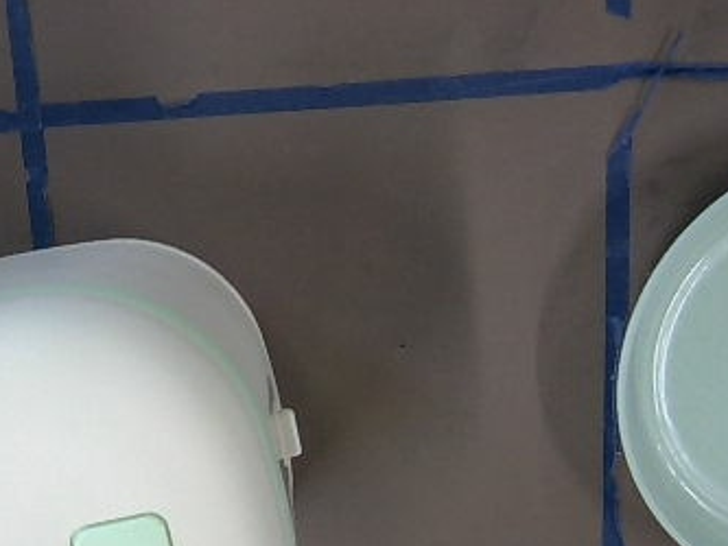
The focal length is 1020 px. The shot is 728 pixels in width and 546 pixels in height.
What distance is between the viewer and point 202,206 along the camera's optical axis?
425 mm

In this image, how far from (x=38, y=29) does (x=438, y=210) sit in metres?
0.18

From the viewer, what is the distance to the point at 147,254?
36.5cm

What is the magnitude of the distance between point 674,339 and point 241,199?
0.19 m

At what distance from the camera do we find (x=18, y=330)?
257mm

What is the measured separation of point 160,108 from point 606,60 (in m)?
0.18

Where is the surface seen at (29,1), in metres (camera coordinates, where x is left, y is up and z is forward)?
(0.136, 0.111, 0.407)

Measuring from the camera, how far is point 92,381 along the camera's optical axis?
255 millimetres

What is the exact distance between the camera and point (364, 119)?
0.42 metres

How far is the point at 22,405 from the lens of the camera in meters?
0.25

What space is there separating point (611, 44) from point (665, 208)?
7.1cm

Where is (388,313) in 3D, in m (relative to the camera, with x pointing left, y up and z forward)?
(-0.010, -0.017, 0.438)

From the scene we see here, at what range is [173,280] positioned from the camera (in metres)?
0.33

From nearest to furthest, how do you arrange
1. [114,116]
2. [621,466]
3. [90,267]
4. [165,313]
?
[165,313] < [90,267] < [114,116] < [621,466]

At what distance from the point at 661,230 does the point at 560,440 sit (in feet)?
0.33

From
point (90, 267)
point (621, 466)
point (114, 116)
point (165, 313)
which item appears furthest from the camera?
point (621, 466)

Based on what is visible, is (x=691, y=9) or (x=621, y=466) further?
(x=621, y=466)

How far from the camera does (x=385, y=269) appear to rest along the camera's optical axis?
0.43m

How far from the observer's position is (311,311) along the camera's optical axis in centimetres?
43.6

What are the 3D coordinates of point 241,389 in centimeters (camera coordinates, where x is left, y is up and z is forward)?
(3.4, -3.3, 28.0)

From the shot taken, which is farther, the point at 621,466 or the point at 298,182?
the point at 621,466

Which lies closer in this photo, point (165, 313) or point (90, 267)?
point (165, 313)
